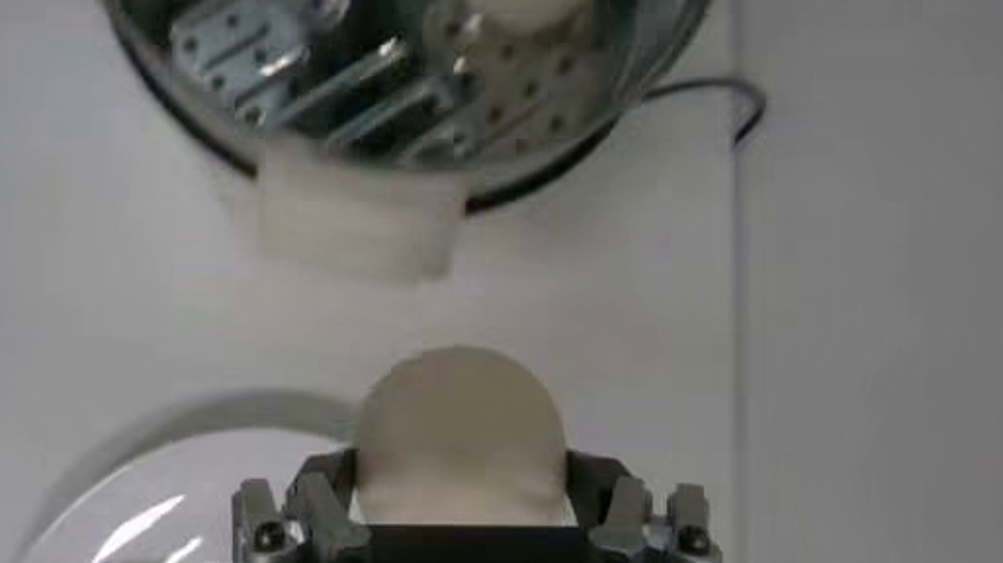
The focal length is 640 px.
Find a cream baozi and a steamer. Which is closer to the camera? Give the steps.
Cream baozi: pixel (460, 425), depth ≈ 22.3 cm
Steamer: pixel (386, 32), depth ≈ 33.2 cm
Compare the depths: 22.3 < 33.2
Closer to the camera: cream baozi
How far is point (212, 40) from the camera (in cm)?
31.5
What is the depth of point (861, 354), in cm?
38.0
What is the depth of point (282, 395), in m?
0.44
